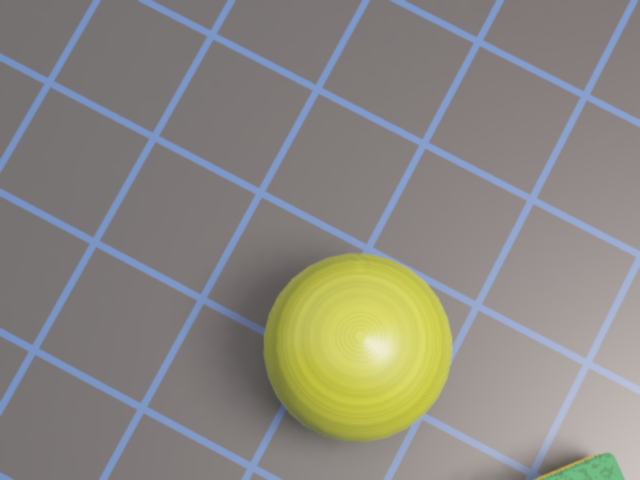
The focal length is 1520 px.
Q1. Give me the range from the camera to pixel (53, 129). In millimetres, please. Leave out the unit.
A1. 629

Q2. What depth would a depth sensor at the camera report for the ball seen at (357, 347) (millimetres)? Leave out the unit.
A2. 542

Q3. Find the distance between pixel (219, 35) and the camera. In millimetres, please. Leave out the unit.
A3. 637

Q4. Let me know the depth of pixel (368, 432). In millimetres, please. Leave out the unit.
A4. 558

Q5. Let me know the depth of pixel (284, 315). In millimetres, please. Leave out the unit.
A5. 558

